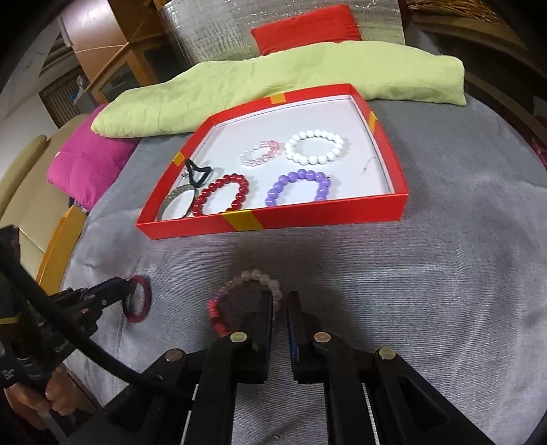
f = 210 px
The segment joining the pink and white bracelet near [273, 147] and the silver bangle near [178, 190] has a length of five inches.
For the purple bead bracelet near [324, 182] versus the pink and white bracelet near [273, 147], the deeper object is the pink and white bracelet.
